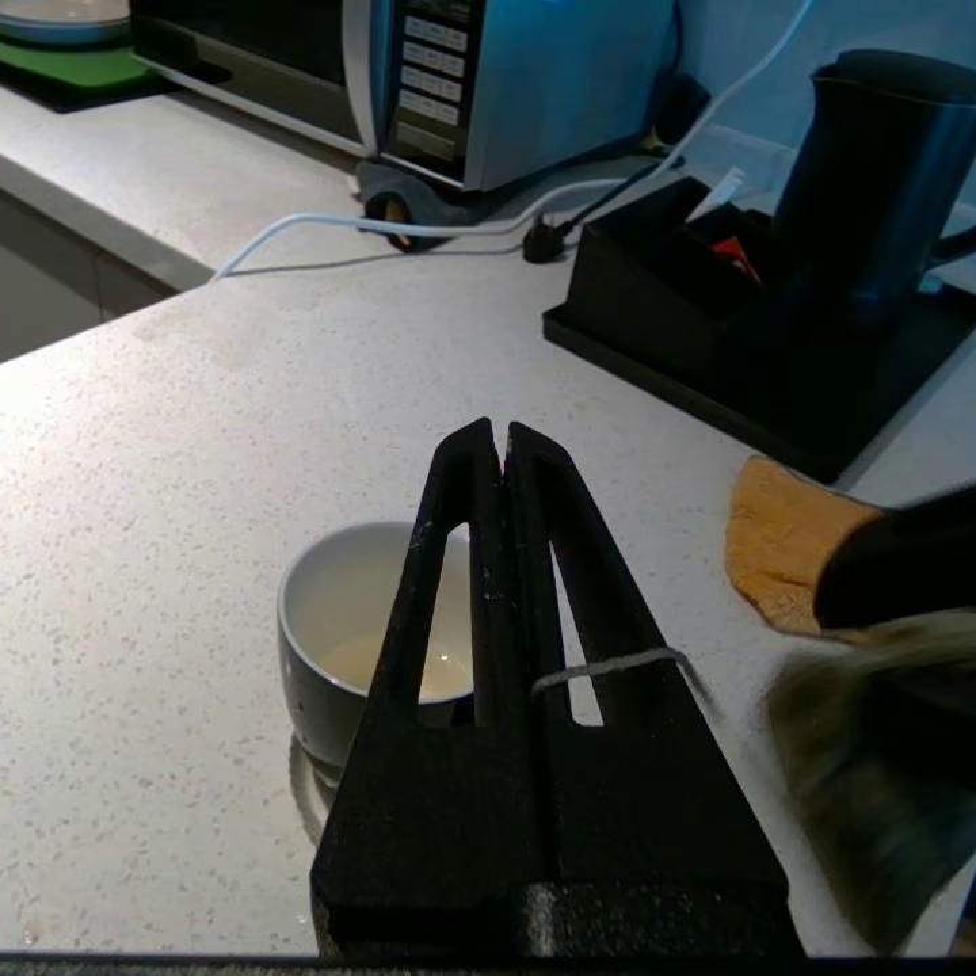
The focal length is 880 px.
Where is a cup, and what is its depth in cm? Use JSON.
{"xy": [354, 610], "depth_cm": 33.8}
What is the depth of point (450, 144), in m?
0.776
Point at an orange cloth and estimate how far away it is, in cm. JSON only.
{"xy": [782, 542], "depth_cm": 50.0}
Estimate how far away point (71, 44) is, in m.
1.042
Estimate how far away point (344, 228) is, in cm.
78.4
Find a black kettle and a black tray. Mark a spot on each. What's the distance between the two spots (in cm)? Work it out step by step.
Black kettle: at (889, 176), depth ≈ 66.2 cm
Black tray: at (776, 395), depth ≈ 62.0 cm
Gap across the image ≈ 20.0 cm
Depth gap = 66.2 - 62.0 = 4.2 cm
Total distance = √(gap across the image² + depth gap²) = √(20.0² + 4.2²) = 20.4 cm
